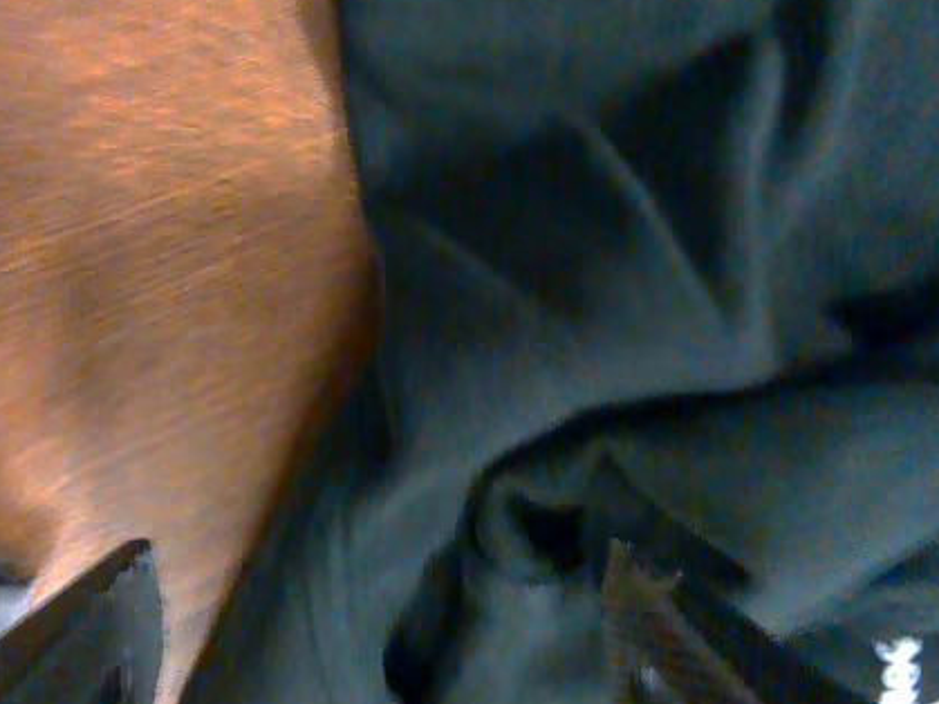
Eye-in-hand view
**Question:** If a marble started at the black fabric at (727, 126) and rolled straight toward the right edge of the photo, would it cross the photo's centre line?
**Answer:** no

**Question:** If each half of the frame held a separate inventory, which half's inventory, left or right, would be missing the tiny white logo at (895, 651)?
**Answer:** left

